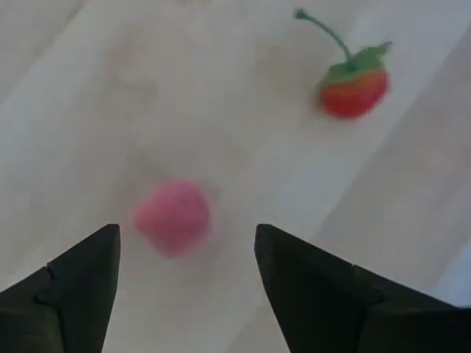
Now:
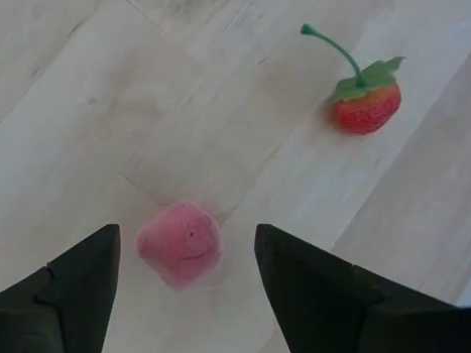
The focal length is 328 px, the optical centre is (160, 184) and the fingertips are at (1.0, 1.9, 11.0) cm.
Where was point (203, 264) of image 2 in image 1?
[196, 235]
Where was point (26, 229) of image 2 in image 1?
[26, 202]
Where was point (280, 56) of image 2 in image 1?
[276, 40]
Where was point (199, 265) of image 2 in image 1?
[192, 236]
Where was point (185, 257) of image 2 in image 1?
[179, 230]
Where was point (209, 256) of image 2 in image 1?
[202, 228]
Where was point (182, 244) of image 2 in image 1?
[176, 218]
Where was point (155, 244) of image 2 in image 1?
[151, 218]
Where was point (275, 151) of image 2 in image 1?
[269, 133]
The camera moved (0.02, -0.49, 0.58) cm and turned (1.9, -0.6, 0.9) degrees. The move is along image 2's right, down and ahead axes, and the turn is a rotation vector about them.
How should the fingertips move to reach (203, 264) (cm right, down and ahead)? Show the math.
Match in image 1: (196, 235)
Lens distortion: small
With the camera's turn undone = (196, 235) rotated by (-1.9, 0.6, -0.9) degrees = (201, 246)
Disparity in y = 246 - 264 = -18 px
Pixels from centre = 246 - 184 = 62 px
Depth = (focal length × move down - pixels from centre × move ahead) / disparity = (328 × (-0.49) - 62 × 0.58) / (-18) = (-160.72 - 35.96) / (-18) = -196.68 / (-18) = 10.9 cm
Right of the camera = (x - centre x) × depth / focal length = (203 - 160) × 10.9 / 328 = 1.4 cm
Down from the camera = (y - centre y) × depth / focal length = (264 - 184) × 10.9 / 328 = 2.7 cm
From the fingertips = (right, down, depth) - fingertips = (1.4, 2.7, 10.9) - (1.0, 1.9, 11.0) = (0.4, 0.8, -0.1) cm
Between the fingers? yes
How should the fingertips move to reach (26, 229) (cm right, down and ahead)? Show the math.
Match in image 1: (26, 202)
Lens distortion: small
With the camera's turn undone = (26, 202) rotated by (-1.9, 0.6, -0.9) degrees = (30, 215)
Disparity in y = 215 - 229 = -14 px
Pixels from centre = 215 - 184 = 31 px
Depth = (focal length × move down - pixels from centre × move ahead) / disparity = (328 × (-0.49) - 31 × 0.58) / (-14) = (-160.72 - 17.98) / (-14) = -178.7 / (-14) = 12.8 cm
Right of the camera = (x - centre x) × depth / focal length = (26 - 160) × 12.8 / 328 = -5.2 cm
Down from the camera = (y - centre y) × depth / focal length = (229 - 184) × 12.8 / 328 = 1.8 cm
From the fingertips = (right, down, depth) - fingertips = (-5.2, 1.8, 12.8) - (1.0, 1.9, 11.0) = (-6.2, -0.1, 1.8) cm
Between the fingers? no
